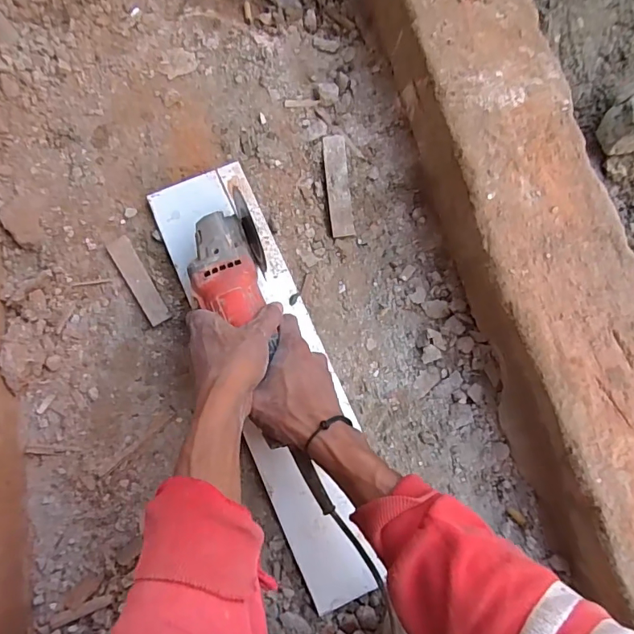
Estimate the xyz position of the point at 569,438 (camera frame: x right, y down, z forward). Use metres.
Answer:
(0.223, 0.107, 0.422)

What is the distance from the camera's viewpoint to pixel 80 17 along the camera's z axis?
653 millimetres

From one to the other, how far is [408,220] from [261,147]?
205 mm

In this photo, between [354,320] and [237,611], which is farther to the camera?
[354,320]

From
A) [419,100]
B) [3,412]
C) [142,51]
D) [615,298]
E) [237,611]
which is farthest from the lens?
[142,51]

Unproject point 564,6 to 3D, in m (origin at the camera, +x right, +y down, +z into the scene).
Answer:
(0.330, -0.415, 0.647)

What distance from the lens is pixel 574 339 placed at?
0.439 m

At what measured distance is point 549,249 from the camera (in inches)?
18.22

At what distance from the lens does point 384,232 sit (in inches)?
22.92

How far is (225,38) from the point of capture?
2.126 ft

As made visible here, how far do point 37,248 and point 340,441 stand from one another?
1.419 feet

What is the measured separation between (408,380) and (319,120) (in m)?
0.344

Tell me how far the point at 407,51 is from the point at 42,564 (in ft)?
2.235

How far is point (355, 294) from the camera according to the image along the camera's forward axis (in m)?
0.563

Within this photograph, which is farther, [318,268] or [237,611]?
[318,268]

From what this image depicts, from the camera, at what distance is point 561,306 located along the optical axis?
0.449 metres

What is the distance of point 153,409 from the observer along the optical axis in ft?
1.735

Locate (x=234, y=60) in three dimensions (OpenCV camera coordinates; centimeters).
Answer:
(-11.0, -34.2, 63.9)

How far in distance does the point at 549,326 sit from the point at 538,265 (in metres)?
0.060

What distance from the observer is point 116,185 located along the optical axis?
0.587 meters

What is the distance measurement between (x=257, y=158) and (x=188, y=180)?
0.090m

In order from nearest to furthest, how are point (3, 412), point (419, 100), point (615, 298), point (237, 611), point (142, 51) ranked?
point (237, 611)
point (615, 298)
point (3, 412)
point (419, 100)
point (142, 51)
